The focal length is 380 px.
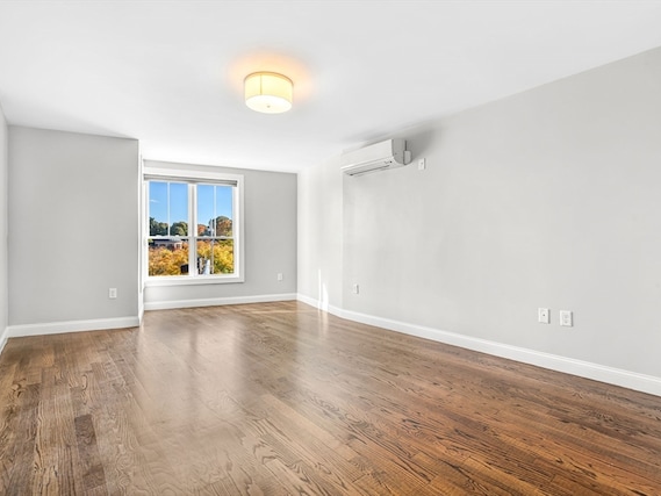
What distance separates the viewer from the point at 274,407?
227cm

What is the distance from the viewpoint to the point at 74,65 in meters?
2.72

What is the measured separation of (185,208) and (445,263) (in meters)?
4.26

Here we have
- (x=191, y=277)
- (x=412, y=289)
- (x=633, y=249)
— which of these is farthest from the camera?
(x=191, y=277)

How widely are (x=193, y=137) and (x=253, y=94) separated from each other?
2078 mm

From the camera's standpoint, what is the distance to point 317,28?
226cm

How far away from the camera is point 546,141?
3032 millimetres

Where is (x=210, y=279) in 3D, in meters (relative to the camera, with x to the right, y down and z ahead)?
(-1.95, 0.51, 6.16)

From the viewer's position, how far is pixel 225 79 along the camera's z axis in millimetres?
2942

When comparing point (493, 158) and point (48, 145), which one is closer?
point (493, 158)

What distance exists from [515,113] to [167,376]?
138 inches

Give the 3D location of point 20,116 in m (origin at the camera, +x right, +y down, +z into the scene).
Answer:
(-3.13, -1.32, 3.83)

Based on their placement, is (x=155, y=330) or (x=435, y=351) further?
(x=155, y=330)

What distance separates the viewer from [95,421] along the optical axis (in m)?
2.08

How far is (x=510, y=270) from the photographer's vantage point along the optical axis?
3.27 m

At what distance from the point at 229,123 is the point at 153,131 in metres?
0.97

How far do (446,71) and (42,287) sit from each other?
4.64 m

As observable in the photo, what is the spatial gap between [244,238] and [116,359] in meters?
3.36

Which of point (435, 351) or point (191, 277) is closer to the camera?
point (435, 351)

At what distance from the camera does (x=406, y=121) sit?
398 cm

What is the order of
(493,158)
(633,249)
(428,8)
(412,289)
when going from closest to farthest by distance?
(428,8), (633,249), (493,158), (412,289)

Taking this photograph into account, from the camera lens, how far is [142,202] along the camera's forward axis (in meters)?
5.69

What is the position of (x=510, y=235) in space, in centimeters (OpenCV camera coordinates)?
(155, -11, 327)
